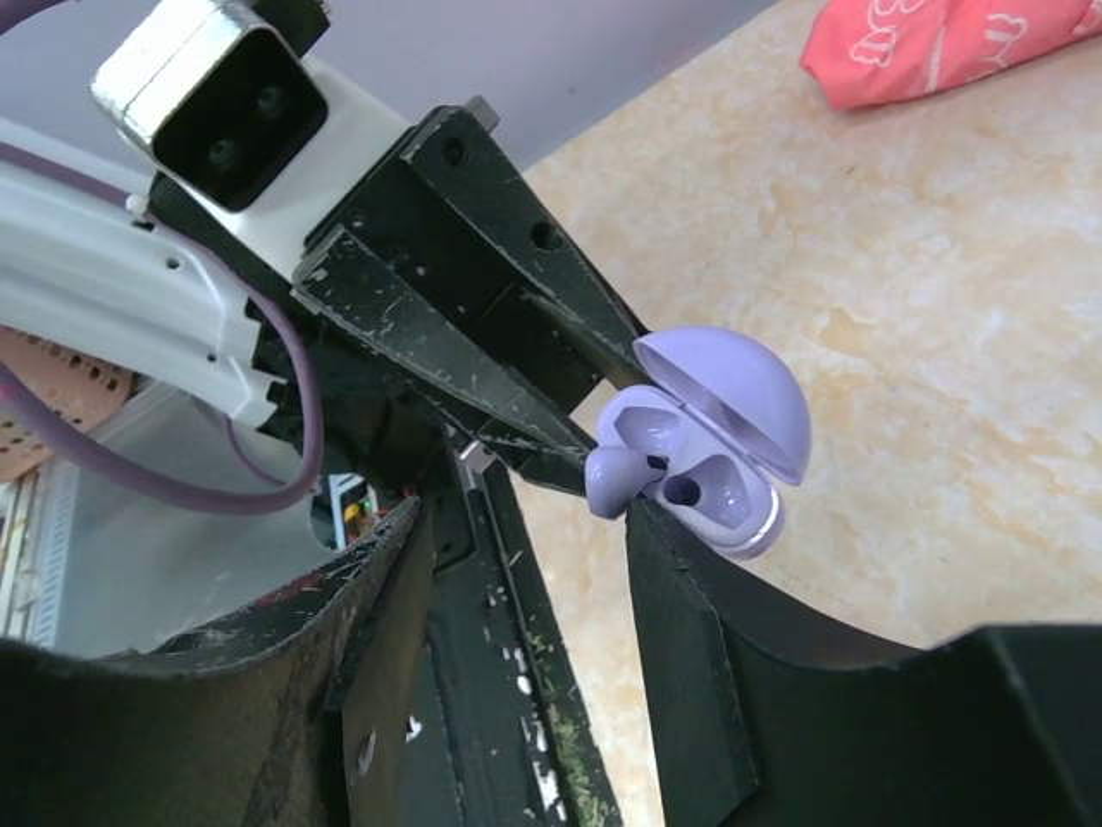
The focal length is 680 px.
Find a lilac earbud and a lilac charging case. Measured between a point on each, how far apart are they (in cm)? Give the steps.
Lilac earbud: at (617, 472), depth: about 14.6 cm
Lilac charging case: at (701, 447), depth: about 14.8 cm
Offset in the image plane: about 1.9 cm
Depth offset = 14.8 - 14.6 = 0.2 cm
Straight-line distance = sqrt(offset in the image plane^2 + depth offset^2) = sqrt(1.9^2 + 0.2^2) = 1.9 cm
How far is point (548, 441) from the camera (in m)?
0.178
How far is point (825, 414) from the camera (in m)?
0.405
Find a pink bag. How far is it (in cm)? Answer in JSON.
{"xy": [873, 50], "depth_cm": 44.7}
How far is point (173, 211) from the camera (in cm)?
26.0
